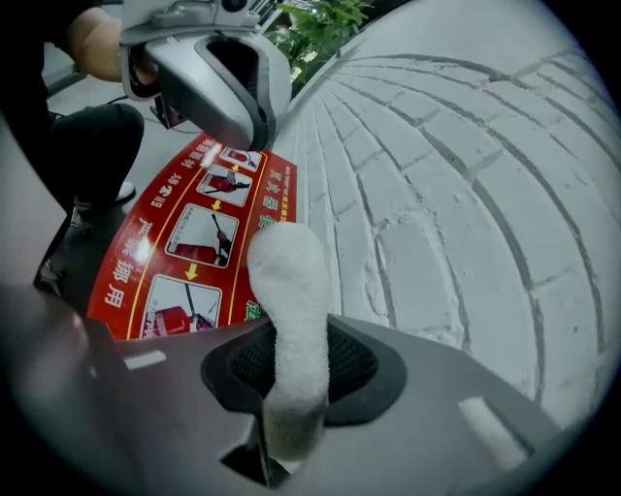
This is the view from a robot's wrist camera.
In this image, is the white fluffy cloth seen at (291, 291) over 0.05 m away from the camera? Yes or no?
Yes.
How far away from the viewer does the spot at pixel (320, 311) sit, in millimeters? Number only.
83
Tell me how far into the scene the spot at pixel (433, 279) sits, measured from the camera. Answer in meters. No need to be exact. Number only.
0.11
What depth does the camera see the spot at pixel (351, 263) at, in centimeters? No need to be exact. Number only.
19
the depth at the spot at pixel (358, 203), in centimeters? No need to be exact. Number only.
21
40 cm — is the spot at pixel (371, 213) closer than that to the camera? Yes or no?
Yes.
